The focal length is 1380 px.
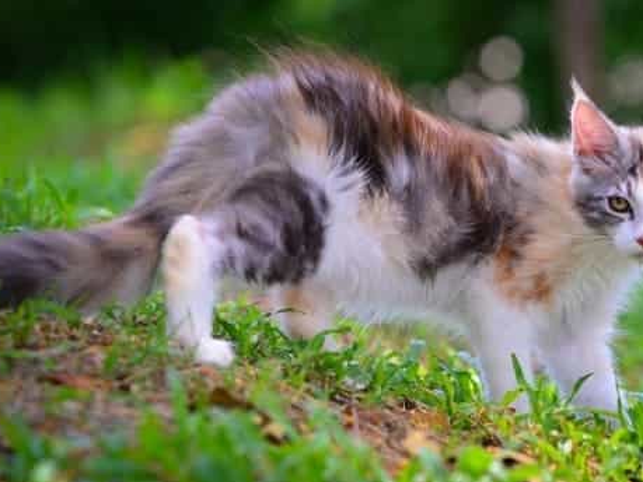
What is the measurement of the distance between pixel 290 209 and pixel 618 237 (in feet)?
3.67

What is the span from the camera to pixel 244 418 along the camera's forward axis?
3240mm

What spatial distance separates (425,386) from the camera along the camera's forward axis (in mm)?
4125

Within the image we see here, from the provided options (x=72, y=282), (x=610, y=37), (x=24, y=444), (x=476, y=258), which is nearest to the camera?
(x=24, y=444)

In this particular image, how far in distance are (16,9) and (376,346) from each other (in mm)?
7920

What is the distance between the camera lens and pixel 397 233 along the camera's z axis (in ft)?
13.9

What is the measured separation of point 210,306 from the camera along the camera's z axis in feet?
12.4

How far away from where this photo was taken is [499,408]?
13.2 ft

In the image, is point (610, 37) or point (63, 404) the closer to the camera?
point (63, 404)

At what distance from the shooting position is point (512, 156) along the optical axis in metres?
4.69

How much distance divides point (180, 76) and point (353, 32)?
1.35 metres

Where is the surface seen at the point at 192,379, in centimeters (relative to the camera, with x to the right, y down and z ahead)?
(-32, 35, 352)

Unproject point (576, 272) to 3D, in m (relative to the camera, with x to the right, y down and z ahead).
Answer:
(0.84, 0.10, 4.52)

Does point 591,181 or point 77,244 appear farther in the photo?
point 591,181

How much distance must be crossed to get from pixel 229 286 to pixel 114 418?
0.79 meters

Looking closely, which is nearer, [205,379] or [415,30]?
[205,379]

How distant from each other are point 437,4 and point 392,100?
6.30 m

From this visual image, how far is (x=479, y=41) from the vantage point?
10828 millimetres

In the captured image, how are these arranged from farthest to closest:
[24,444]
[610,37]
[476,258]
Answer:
[610,37] → [476,258] → [24,444]

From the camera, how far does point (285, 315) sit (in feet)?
14.8

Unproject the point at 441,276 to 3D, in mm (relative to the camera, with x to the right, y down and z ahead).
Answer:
(384, 114, 4398)

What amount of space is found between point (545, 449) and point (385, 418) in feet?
1.45

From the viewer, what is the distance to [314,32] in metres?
10.4
